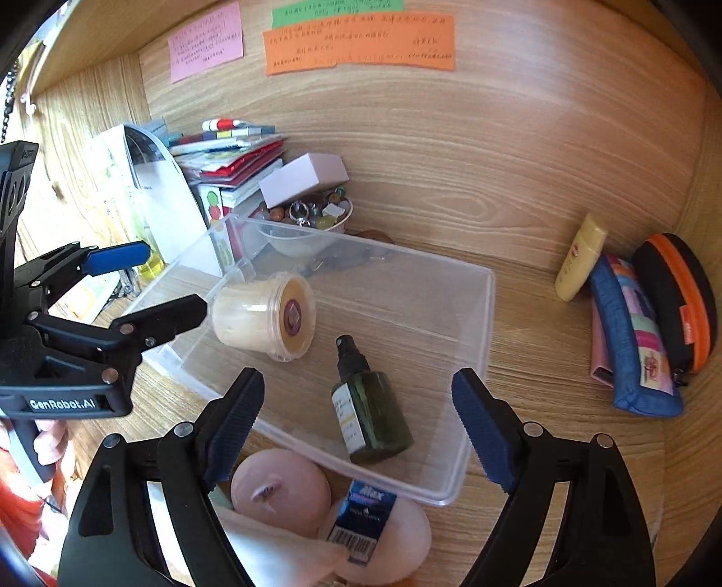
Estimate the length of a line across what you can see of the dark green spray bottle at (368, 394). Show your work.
Real size ≈ 3.8 cm
Opposite edges: (334, 409), (391, 386)
Apparent size = √((391 - 334)² + (409 - 386)²) = 61 px
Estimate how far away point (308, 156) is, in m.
0.237
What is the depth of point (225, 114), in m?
0.284
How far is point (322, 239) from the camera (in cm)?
23.1
